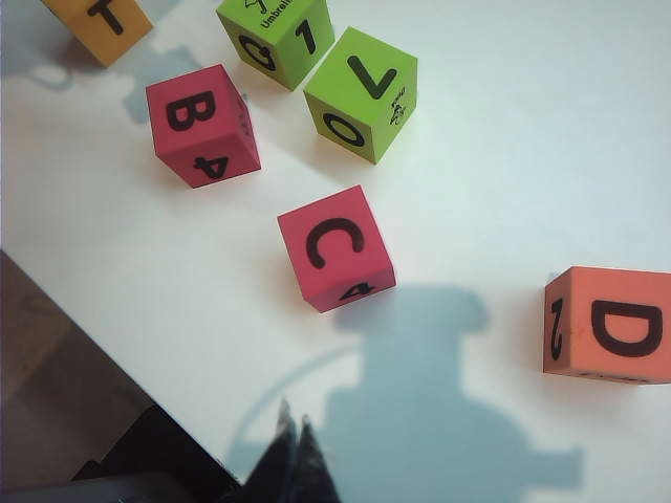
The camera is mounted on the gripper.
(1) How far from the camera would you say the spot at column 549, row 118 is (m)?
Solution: Around 0.311 m.
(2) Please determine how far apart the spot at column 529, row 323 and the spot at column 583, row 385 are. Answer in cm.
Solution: Somewhere around 4.2 cm.
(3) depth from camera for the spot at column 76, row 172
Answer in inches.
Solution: Depth: 13.9 in.
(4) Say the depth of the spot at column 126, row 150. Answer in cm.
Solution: 35.1 cm or so.
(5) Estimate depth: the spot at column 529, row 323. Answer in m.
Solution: About 0.278 m from the camera.
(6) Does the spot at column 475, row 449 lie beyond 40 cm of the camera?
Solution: no
